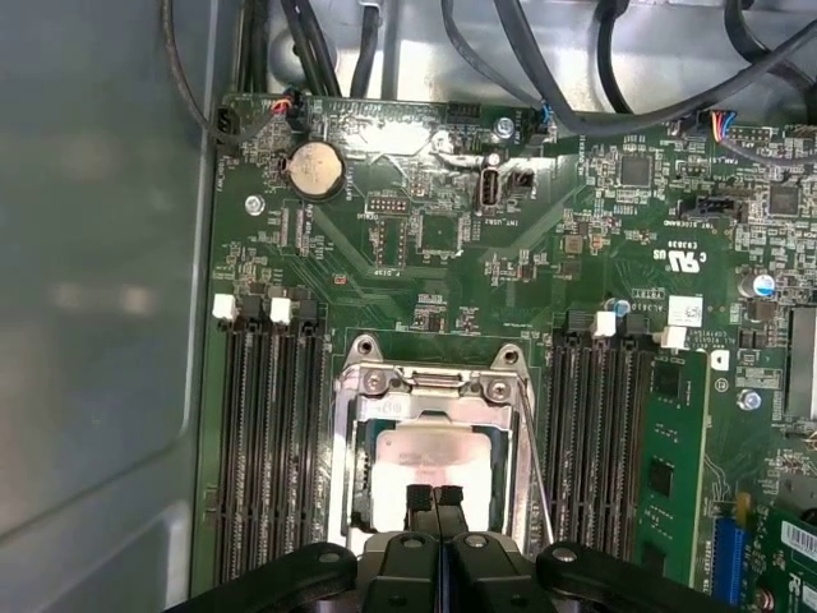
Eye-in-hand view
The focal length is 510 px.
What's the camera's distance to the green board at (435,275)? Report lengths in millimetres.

195 mm

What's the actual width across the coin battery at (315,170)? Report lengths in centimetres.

2 cm

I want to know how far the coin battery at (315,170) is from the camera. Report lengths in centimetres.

19 cm

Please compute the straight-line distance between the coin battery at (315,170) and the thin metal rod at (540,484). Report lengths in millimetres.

146 mm

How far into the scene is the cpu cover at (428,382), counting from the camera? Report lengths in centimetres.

19 cm

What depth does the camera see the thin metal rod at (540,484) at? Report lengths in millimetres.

192 mm

